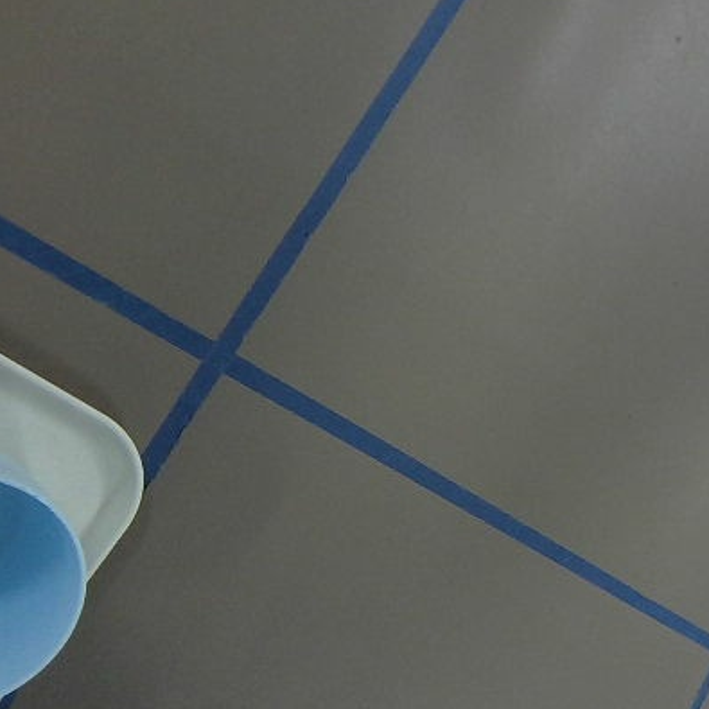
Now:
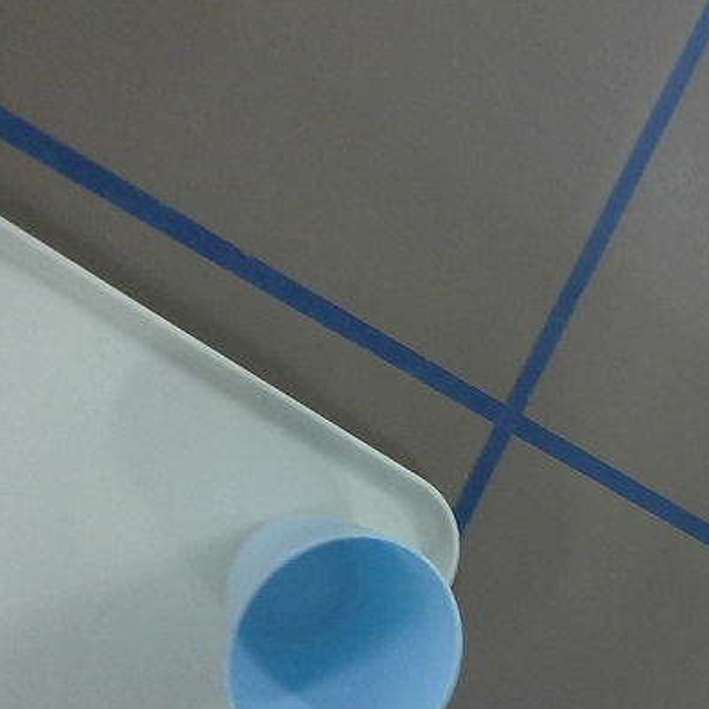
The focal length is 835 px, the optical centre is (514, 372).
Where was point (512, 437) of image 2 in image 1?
[223, 376]
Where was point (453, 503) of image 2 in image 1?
[145, 442]
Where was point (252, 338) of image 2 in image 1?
out of view
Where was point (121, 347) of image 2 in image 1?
out of view
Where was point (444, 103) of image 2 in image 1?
[157, 11]
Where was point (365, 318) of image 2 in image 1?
[49, 239]
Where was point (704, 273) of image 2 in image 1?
[452, 224]
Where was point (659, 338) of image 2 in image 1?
[397, 286]
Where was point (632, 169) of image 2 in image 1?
[378, 107]
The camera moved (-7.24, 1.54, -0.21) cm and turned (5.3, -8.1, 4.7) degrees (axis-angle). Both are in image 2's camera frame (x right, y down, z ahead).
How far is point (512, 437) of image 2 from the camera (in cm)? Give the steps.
Match in image 1: (223, 376)
Lens distortion: small
Without the rotation = (223, 376) rotated by (-5.3, 8.1, -4.7) degrees = (353, 470)
Disparity in x = 353 - 512 = -159 px
Pixels from centre = 353 - 514 = -161 px
Depth = (focal length * move right - pixels from centre * move ahead) / disparity = (835 * (-7.24) - (-161) * (-0.21)) / (-159) = (-6045.4 - 33.81) / (-159) = -6079.21 / (-159) = 38.2 cm
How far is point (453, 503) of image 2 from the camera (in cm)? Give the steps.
Match in image 1: (145, 442)
Lens distortion: small
Without the rotation = (145, 442) rotated by (-5.3, 8.1, -4.7) degrees = (284, 540)
Disparity in x = 284 - 453 = -169 px
Pixels from centre = 284 - 514 = -230 px
Depth = (focal length * move right - pixels from centre * move ahead) / disparity = (835 * (-7.24) - (-230) * (-0.21)) / (-169) = (-6045.4 - 48.3) / (-169) = -6093.7 / (-169) = 36.1 cm
